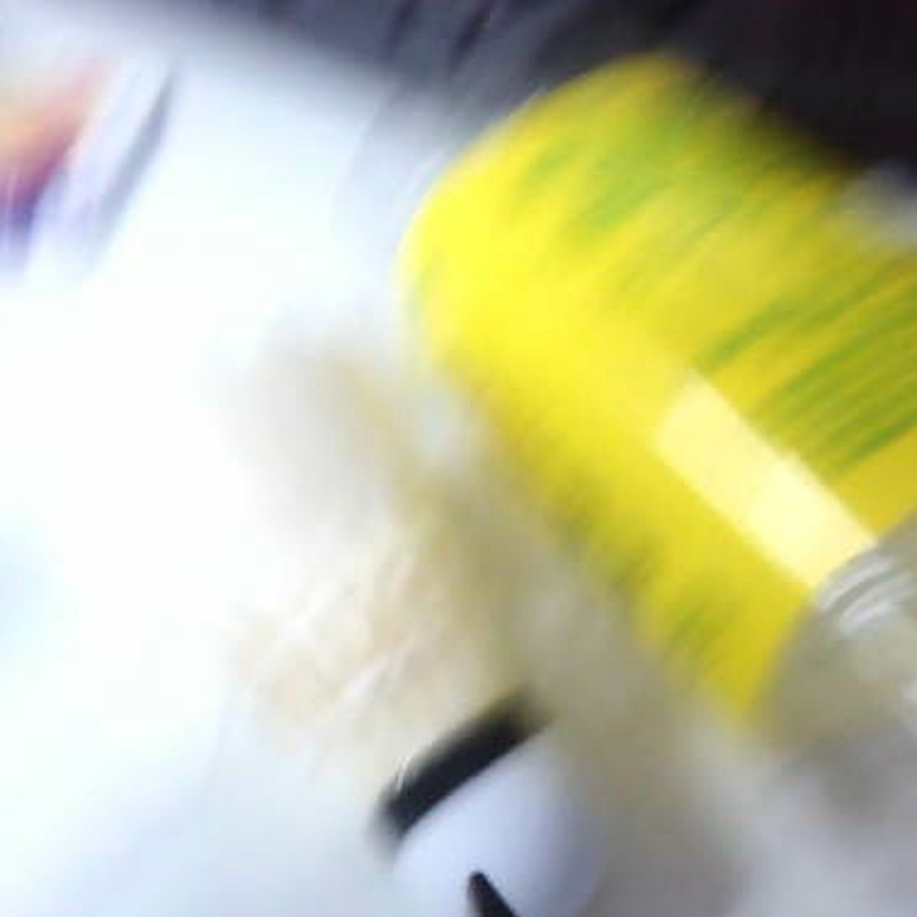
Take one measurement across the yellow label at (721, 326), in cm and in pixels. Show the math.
Real span ~ 5.5 cm
Edges: (543, 491), (849, 208)
Span in pixels = sqrt((849 - 543)**2 + (491 - 208)**2) = 417 px
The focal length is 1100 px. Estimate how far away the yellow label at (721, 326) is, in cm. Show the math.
Depth = focal length * real span / span in pixels = 1100 * 5.5 / 417 = 14.5 cm
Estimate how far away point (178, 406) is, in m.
0.230
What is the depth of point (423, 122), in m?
0.277
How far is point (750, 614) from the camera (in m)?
0.126
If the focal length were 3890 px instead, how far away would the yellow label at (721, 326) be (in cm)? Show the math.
Depth = focal length * real span / span in pixels = 3890 * 5.5 / 417 = 51.3 cm
